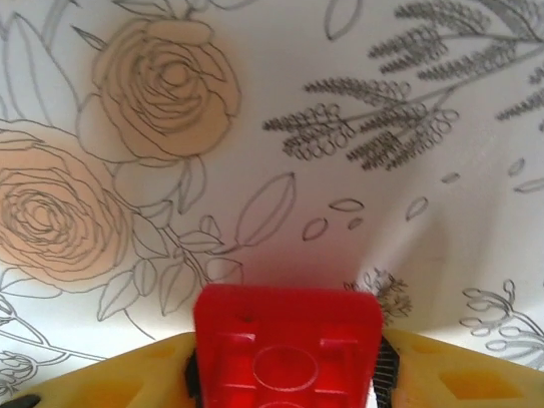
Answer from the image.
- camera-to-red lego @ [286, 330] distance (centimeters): 7.6
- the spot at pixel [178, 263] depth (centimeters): 9.1
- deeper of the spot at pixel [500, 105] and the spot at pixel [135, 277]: spot at pixel [135, 277]
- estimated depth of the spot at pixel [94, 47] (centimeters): 7.0
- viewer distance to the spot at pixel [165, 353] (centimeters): 7.9
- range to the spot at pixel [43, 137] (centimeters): 7.9
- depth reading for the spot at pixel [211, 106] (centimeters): 7.3
